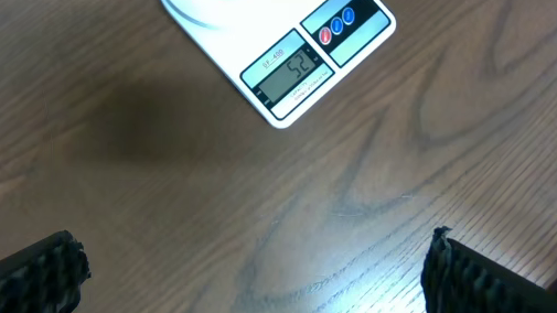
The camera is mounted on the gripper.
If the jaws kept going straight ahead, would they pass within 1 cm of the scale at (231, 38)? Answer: No.
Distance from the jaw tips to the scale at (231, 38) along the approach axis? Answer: The scale at (231, 38): 25.4 cm.
